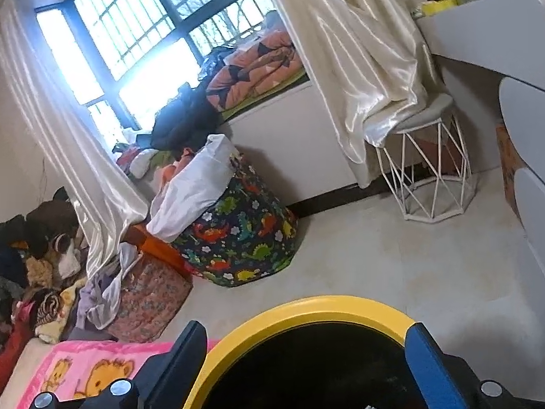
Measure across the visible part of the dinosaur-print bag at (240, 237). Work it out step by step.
Actual span ≈ 49.3 cm
Edges: (212, 280), (272, 192)
Span in the image = √((272 - 212)² + (280 - 192)²) = 107 px
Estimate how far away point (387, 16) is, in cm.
77.4
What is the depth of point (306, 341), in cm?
32.0
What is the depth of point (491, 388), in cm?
7.0
